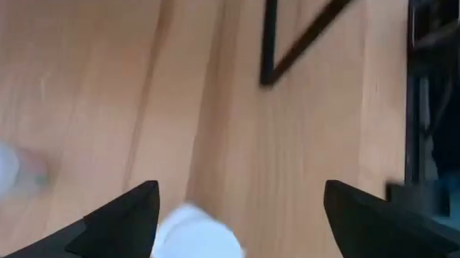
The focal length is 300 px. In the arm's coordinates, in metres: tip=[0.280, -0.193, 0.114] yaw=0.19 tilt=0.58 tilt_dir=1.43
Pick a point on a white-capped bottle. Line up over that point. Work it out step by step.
White-capped bottle: at (196, 255)
Going straight down, the gripper lands at: (193, 198)
Offset right in the picture ≈ -0.010 m
Offset up in the picture ≈ -0.028 m
Picture right, in the arm's axes = (cos(yaw), sin(yaw)) = (cos(0.19), sin(0.19)) = (0.982, 0.189)
Picture up, in the arm's axes = (-sin(yaw), cos(yaw)) = (-0.189, 0.982)
Move = offset right * picture right + offset up * picture up = -0.010 * (0.982, 0.189) + (-0.028) * (-0.189, 0.982) = (-0.005, -0.029) m
Target = tip + move = (0.280, -0.193) + (-0.005, -0.029) = (0.275, -0.222) m
Distance to move = sqrt((-0.005)^2 + (-0.029)^2) = 0.029 m
Lined up before the move (within 0.02 m)? 0.029 >= 0.02, so no
